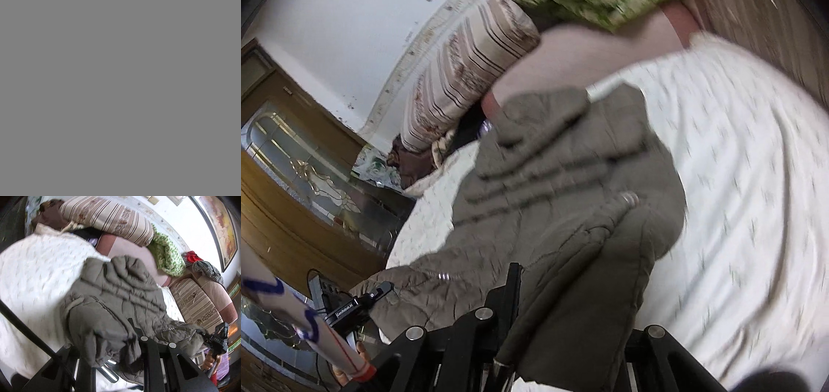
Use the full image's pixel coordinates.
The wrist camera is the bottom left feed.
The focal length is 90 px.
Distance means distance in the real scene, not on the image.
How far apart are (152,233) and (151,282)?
1.424 ft

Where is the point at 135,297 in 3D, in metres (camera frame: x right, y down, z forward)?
(0.068, 0.005, 0.395)

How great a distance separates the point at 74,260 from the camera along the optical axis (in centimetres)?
40.7

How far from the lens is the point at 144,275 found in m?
0.466

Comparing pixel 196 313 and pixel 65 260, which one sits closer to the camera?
pixel 65 260

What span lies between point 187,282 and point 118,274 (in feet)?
2.822

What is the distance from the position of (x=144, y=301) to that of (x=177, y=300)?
644 mm

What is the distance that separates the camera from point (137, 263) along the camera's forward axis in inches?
18.19

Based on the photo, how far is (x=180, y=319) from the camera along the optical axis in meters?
0.654

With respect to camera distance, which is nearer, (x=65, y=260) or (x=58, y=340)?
(x=58, y=340)

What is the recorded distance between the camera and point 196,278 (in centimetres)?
74.3

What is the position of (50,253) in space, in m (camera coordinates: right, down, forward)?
(-0.363, -0.226, 0.340)

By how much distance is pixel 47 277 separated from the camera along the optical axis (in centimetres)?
26.4

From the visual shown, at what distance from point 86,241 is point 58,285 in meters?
0.450

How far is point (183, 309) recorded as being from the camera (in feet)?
2.444

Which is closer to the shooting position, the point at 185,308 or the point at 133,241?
the point at 133,241

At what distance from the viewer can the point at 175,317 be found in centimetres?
63.4
